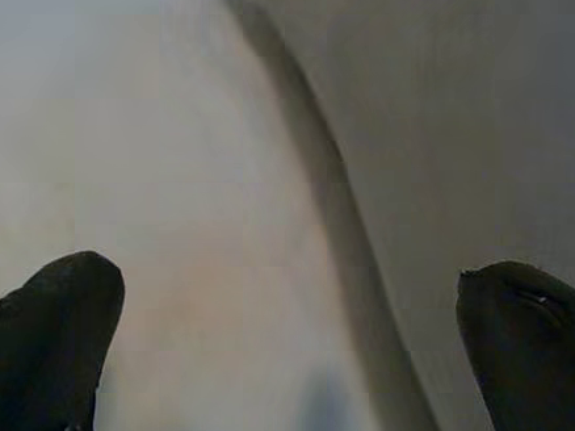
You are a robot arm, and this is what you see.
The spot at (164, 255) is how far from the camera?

202 millimetres

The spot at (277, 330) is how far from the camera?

200 millimetres

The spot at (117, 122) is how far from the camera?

233 millimetres

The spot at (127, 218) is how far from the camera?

206 millimetres

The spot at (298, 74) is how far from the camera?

280 millimetres

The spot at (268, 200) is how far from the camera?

234 millimetres

